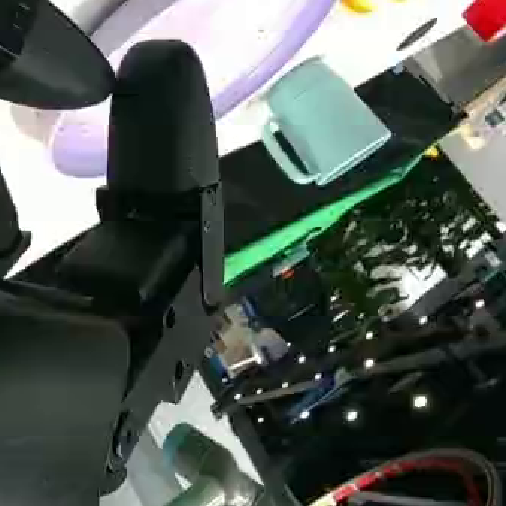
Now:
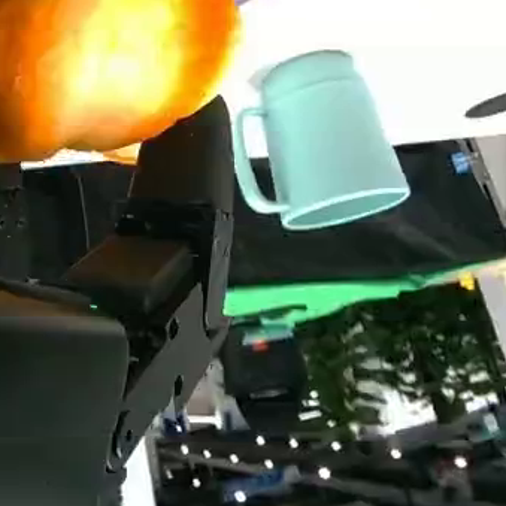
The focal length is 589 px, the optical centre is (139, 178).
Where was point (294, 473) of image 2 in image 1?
[343, 374]
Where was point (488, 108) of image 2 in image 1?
[411, 40]
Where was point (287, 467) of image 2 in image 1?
[336, 372]
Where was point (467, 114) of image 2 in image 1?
[398, 48]
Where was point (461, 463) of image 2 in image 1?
[481, 304]
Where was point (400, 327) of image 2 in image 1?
[387, 209]
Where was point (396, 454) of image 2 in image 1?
[423, 320]
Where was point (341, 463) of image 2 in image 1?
[379, 348]
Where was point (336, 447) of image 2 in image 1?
[370, 336]
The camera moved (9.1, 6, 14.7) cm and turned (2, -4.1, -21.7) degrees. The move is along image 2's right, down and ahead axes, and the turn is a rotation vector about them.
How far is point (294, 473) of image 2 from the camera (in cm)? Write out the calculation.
In image 1: (343, 374)
Lens distortion: small
Without the rotation = (343, 374) rotated by (-2, 4.1, 21.7) degrees = (298, 474)
Disparity in x = 298 − 294 = 4 px, too small to triangulate
Depth by eye ≈ 404.1 cm
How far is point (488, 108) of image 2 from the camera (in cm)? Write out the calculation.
In image 1: (411, 40)
Lens distortion: too large to triangulate
Depth by eye ≈ 51.7 cm
